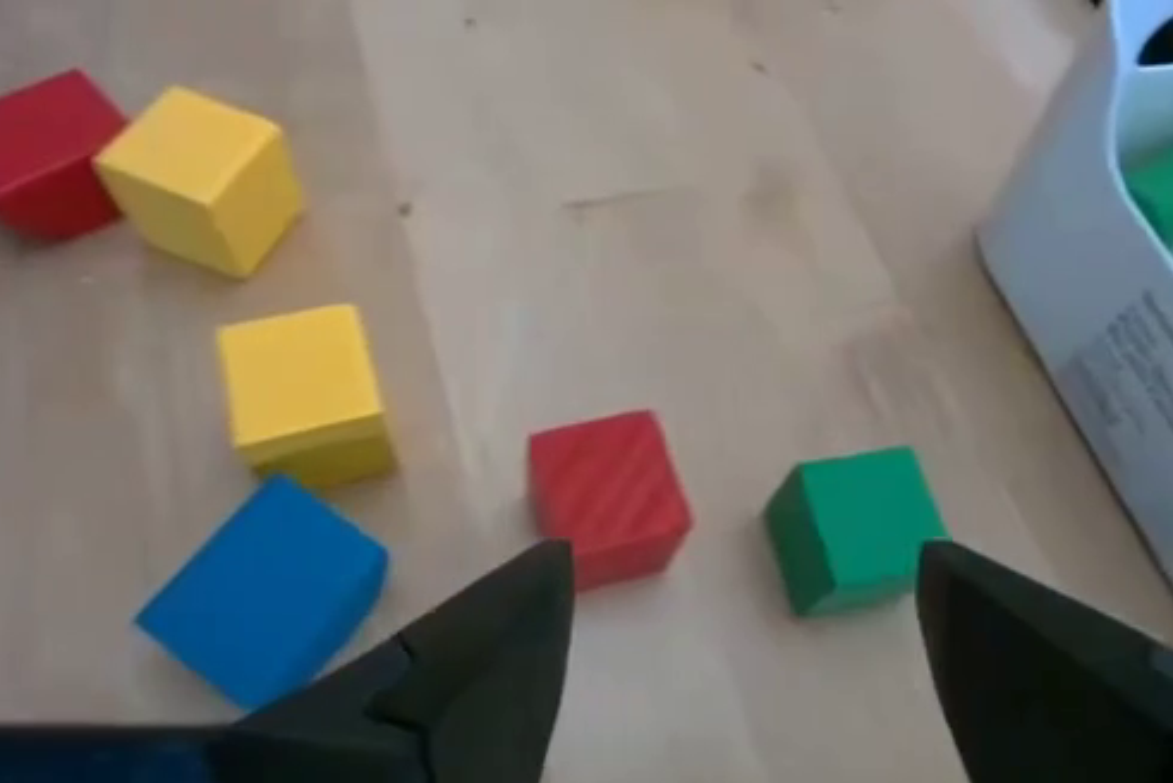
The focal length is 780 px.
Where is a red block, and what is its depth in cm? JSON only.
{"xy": [32, 147], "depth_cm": 18.8}
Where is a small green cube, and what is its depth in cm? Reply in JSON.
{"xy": [851, 527], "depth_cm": 17.1}
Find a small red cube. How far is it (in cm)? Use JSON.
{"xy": [609, 499], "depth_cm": 16.3}
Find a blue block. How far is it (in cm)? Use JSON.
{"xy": [262, 590], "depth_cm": 15.2}
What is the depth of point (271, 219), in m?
0.204
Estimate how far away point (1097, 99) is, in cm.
19.4
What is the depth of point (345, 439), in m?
0.168
